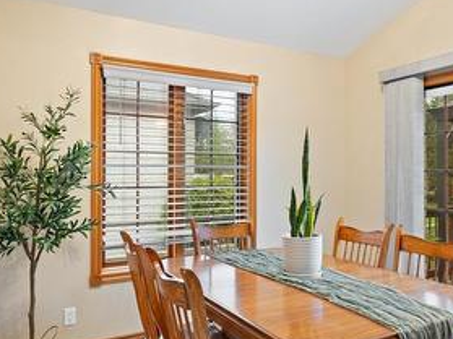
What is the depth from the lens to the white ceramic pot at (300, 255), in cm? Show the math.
Edges: (302, 236), (302, 276)
Actual span parallel to the image plane ≈ 19.5 cm
Apparent span = 276 - 236 = 40 px
Focal length ≈ 440 px
Distance = focal length * actual span / apparent span = 440 * 19.5 / 40 = 214.5 cm
